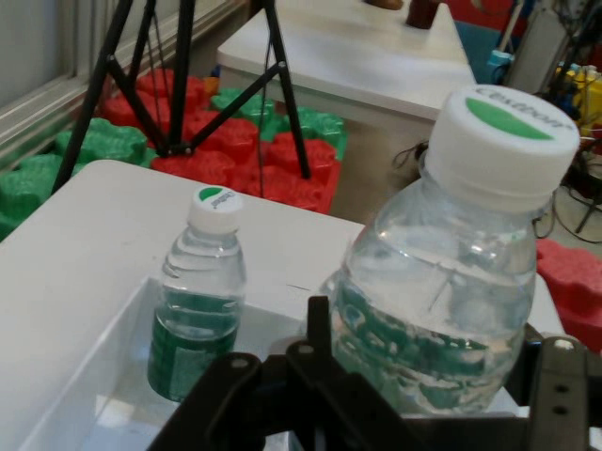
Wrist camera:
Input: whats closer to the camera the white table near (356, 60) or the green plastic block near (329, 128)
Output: The green plastic block
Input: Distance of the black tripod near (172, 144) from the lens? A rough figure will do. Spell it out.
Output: Eight hundred seventy-nine millimetres
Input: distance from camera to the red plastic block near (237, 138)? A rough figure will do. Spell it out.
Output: Nine hundred eighty-two millimetres
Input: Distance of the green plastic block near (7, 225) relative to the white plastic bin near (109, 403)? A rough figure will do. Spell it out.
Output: Four hundred thirteen millimetres
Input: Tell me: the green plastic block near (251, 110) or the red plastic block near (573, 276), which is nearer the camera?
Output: The red plastic block
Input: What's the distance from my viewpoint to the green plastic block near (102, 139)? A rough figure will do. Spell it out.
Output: Eight hundred eighty-three millimetres
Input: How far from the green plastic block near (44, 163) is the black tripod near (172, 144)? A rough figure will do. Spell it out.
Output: One hundred eighty-two millimetres
